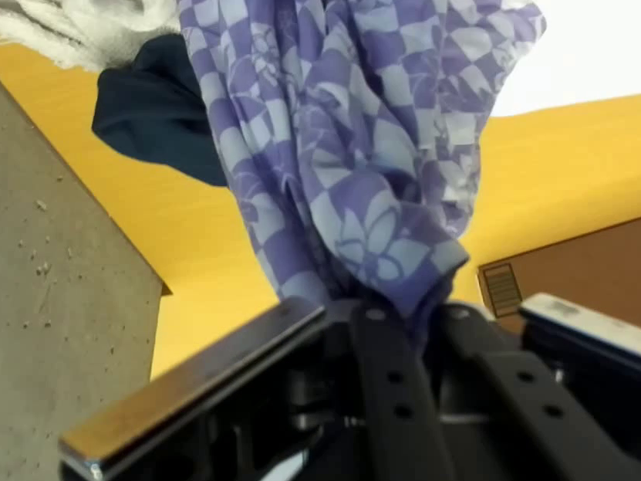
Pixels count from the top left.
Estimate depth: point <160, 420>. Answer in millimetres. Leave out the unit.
90
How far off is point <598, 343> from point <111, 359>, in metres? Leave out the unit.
0.620
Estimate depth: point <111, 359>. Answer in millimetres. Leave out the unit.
648
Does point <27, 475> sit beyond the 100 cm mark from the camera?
No.
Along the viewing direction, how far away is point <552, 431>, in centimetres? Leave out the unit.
8.6
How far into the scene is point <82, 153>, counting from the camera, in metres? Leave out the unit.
0.601
